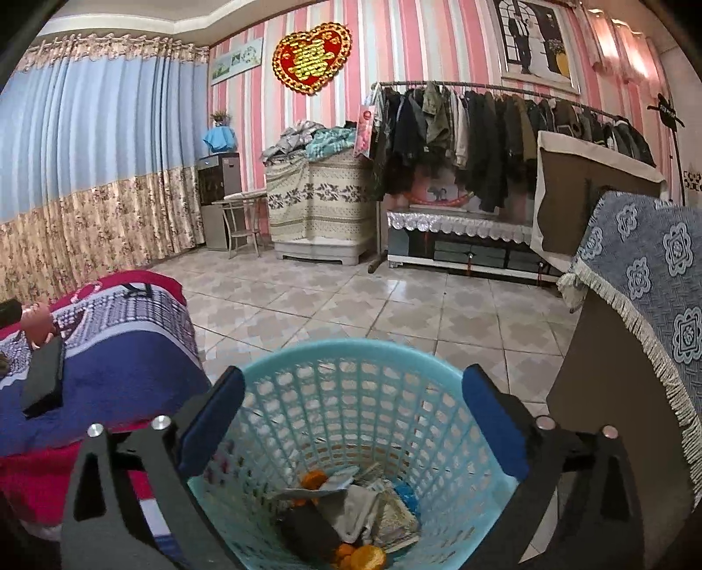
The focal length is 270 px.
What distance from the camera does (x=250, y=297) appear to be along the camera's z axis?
1547 mm

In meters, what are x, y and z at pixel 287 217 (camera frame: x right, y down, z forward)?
(-0.492, -0.538, 1.972)

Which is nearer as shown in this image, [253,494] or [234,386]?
[234,386]

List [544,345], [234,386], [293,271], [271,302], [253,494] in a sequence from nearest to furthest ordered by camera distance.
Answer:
[234,386] → [253,494] → [544,345] → [271,302] → [293,271]

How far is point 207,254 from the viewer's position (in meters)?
2.494

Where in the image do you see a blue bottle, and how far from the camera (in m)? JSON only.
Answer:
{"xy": [219, 139], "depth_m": 2.239}

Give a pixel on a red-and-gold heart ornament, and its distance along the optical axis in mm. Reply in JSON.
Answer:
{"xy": [311, 57], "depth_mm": 1796}

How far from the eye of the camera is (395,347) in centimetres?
26.4

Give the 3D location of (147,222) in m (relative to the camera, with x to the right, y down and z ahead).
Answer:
(-2.039, -0.653, 2.073)

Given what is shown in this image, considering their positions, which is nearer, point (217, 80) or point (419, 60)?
point (419, 60)

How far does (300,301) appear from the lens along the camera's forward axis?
1.489 metres

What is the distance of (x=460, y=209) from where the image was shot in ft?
6.153

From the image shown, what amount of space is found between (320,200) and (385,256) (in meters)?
0.678

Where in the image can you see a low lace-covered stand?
[461, 232]

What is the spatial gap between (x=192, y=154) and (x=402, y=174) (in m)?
2.294

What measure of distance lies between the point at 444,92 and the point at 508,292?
1.347 m

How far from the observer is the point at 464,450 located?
196 mm

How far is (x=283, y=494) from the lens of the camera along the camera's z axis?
255mm

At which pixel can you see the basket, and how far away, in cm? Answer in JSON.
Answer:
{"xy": [363, 350], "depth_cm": 27.5}

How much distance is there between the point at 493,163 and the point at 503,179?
0.391 ft

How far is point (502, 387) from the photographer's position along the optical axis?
0.809m
